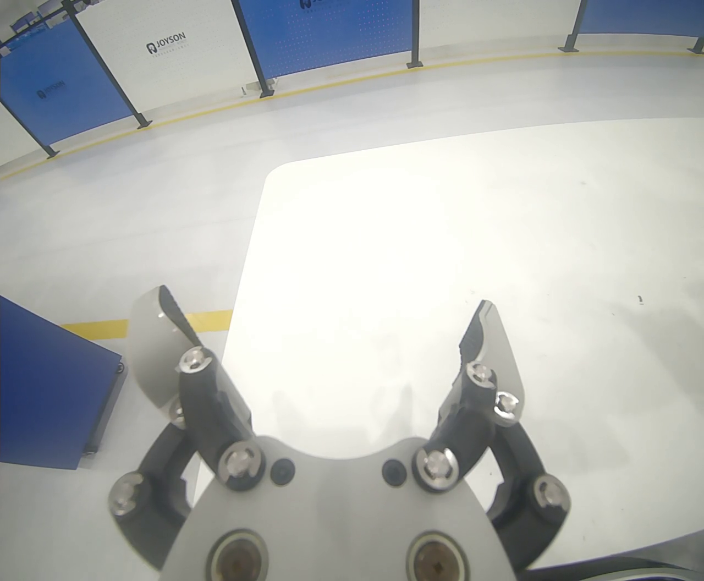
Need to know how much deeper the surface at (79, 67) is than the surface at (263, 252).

202 centimetres

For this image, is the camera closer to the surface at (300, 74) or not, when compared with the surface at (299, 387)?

no

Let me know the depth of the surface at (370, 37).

235 centimetres

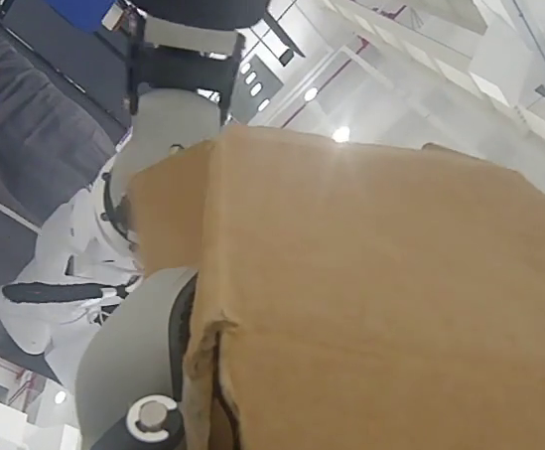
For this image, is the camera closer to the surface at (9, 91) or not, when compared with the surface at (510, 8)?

yes

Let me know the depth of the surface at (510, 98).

572 centimetres

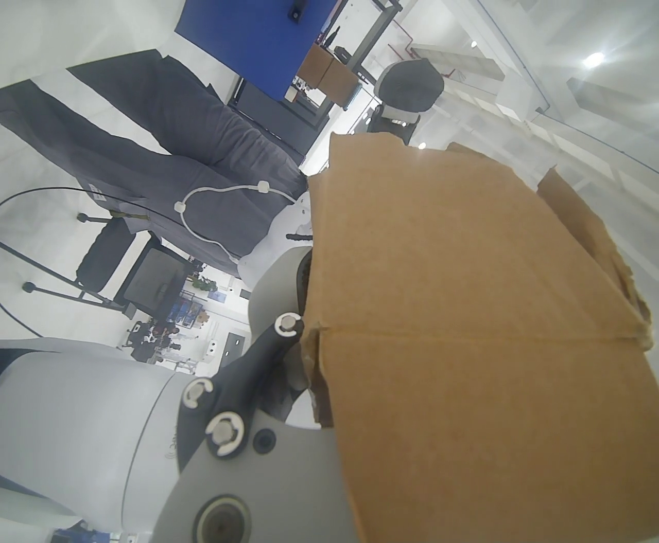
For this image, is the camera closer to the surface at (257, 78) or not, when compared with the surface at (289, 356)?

no

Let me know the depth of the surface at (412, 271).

8 centimetres

